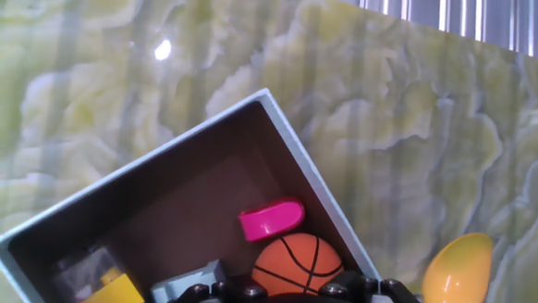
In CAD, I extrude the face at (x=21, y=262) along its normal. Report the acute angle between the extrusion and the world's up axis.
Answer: ~84 degrees
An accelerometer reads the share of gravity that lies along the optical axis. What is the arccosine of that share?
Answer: ~18 degrees
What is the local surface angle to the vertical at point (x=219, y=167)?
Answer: ~90 degrees
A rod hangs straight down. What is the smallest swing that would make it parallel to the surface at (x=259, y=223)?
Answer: ~64 degrees
